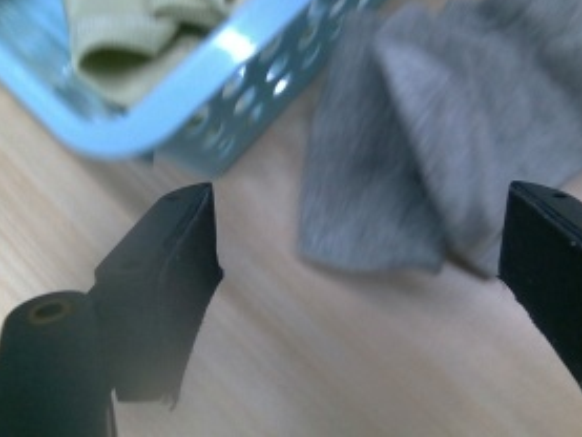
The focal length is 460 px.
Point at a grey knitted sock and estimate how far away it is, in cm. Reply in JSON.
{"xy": [370, 230], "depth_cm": 17.0}
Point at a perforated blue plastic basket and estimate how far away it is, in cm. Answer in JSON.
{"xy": [246, 59], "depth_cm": 9.9}
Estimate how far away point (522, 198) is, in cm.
9.2
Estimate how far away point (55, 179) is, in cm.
18.7
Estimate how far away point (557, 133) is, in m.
0.17
